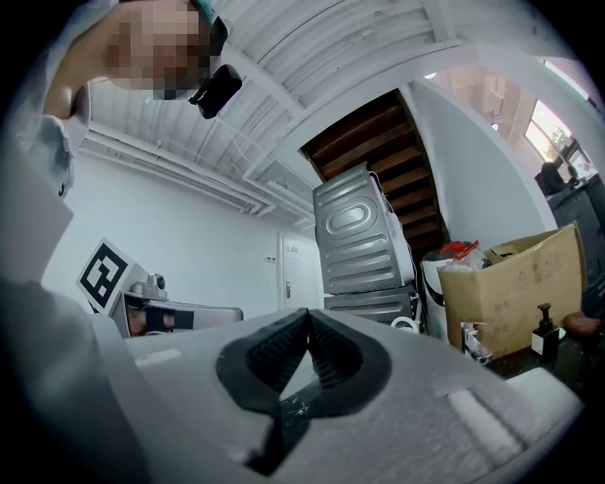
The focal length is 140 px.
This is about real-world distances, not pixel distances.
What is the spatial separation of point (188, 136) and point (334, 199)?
1910mm

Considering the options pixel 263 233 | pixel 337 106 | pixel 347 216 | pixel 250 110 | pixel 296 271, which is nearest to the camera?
pixel 347 216

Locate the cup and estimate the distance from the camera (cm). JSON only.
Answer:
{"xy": [406, 325], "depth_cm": 35.0}

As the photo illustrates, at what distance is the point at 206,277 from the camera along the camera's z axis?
61.69 inches

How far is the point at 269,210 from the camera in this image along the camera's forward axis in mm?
2308

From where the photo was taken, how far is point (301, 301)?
105.52 inches

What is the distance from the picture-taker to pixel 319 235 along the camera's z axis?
3.311 feet

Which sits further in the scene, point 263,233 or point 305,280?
point 305,280

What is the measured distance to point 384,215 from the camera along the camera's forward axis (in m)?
0.763

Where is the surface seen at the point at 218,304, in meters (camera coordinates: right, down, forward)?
(-1.133, 0.878, 1.575)

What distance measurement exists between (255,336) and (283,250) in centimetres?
271.2

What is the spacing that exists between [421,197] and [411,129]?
845 mm

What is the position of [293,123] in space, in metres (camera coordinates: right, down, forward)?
(-0.127, -1.117, 1.182)

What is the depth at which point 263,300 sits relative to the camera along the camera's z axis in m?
2.090

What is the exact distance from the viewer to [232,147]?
60.53 inches

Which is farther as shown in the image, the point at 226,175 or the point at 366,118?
the point at 226,175

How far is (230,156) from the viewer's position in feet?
5.414

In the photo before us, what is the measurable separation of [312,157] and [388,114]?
0.997 metres
